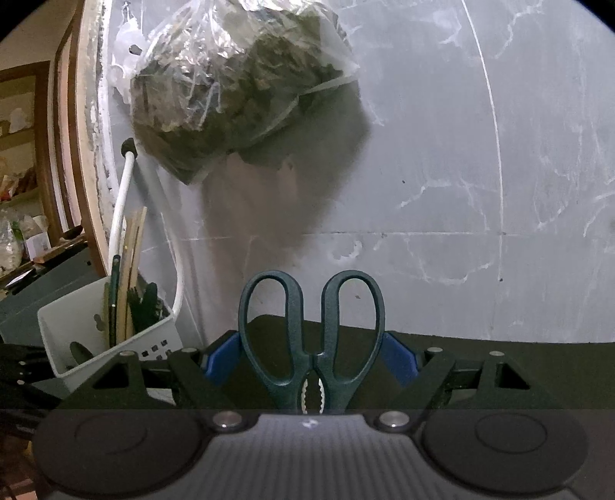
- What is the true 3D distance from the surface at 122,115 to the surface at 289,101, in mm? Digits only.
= 432
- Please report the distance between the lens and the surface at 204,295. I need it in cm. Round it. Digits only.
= 58
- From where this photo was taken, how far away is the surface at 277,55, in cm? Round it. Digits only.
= 21
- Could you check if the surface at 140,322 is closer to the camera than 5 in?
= No
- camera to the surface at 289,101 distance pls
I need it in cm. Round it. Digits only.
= 26
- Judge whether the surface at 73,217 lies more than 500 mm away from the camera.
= Yes
